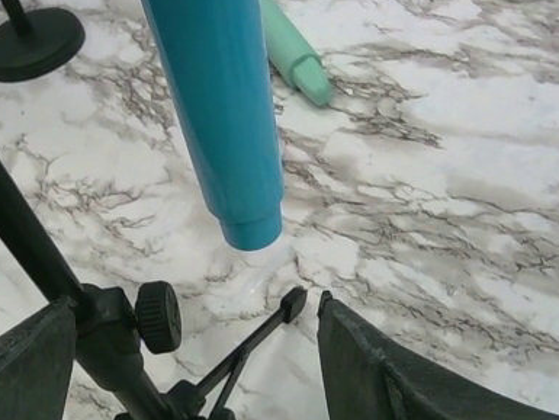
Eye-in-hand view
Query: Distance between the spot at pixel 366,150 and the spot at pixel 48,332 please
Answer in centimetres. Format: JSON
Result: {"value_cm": 32.4}
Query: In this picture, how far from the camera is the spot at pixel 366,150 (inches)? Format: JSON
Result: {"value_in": 16.4}
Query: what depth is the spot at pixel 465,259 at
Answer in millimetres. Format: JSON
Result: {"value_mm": 348}
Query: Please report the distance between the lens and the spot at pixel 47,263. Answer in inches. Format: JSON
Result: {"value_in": 5.3}
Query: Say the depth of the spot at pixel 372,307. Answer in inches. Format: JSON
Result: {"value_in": 13.1}
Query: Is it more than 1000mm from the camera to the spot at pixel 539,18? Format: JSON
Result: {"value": false}
